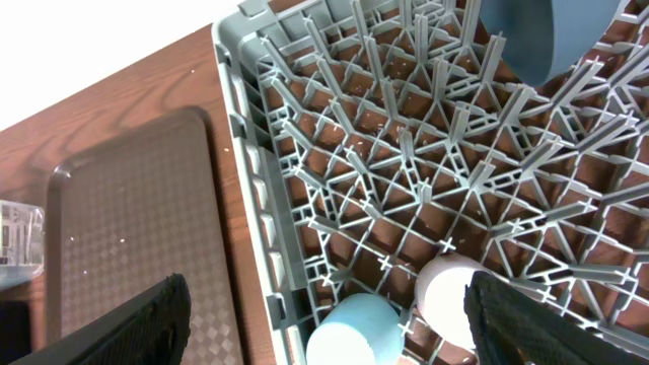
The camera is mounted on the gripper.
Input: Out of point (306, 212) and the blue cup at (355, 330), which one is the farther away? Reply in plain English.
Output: Comparing the blue cup at (355, 330) and point (306, 212), the more distant object is point (306, 212).
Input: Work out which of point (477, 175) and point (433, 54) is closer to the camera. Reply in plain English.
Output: Looking at point (477, 175) and point (433, 54), the camera sits closer to point (477, 175).
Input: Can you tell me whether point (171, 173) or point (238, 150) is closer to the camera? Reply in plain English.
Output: Weighing point (171, 173) against point (238, 150) for camera distance, the nearer is point (238, 150).
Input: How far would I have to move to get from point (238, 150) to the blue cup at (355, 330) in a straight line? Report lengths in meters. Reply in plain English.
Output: The direct distance between point (238, 150) and the blue cup at (355, 330) works out to 0.201 meters.
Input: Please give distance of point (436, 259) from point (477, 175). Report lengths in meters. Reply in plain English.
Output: The estimated distance from point (477, 175) to point (436, 259) is 0.090 meters.
